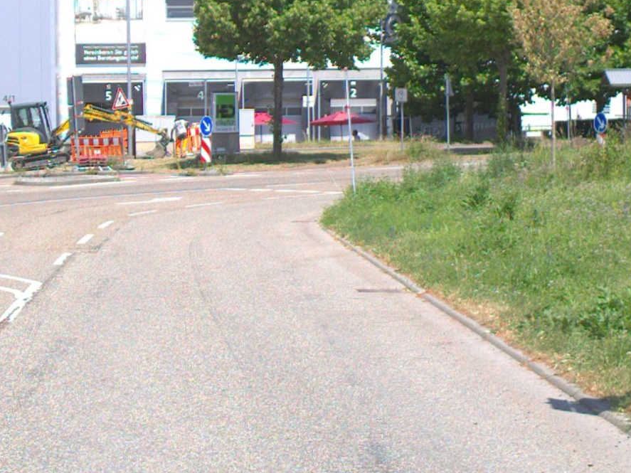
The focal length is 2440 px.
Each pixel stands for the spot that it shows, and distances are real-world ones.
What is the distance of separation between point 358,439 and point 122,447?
128 centimetres

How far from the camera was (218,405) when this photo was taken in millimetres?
13749

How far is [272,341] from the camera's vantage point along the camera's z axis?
18.1 m

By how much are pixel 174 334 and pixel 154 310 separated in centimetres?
245

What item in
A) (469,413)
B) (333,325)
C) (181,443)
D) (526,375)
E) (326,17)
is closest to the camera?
(181,443)

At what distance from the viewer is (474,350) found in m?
17.8

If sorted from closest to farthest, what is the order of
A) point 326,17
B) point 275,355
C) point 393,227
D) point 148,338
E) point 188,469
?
point 188,469, point 275,355, point 148,338, point 393,227, point 326,17

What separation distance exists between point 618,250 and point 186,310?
20.2 ft

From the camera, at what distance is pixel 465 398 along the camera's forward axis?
566 inches

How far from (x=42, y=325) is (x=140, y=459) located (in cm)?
807

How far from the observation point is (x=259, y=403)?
1400 cm

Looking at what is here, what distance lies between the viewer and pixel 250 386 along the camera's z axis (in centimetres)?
1489

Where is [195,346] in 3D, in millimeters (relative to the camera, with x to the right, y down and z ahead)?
(-871, 793, 17666)

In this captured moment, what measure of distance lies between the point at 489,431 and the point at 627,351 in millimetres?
2894

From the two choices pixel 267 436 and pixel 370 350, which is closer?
pixel 267 436

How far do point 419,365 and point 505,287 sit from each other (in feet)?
17.8

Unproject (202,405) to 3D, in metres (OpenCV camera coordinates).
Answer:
(-0.64, 0.95, 13.74)

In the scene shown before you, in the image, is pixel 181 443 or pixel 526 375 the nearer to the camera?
pixel 181 443

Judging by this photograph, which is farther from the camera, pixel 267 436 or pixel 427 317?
pixel 427 317

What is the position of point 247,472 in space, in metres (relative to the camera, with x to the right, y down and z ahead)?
(-0.31, 1.06, 11.02)

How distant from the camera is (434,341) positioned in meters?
18.3

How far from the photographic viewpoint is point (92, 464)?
11.1m

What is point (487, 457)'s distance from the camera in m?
11.8
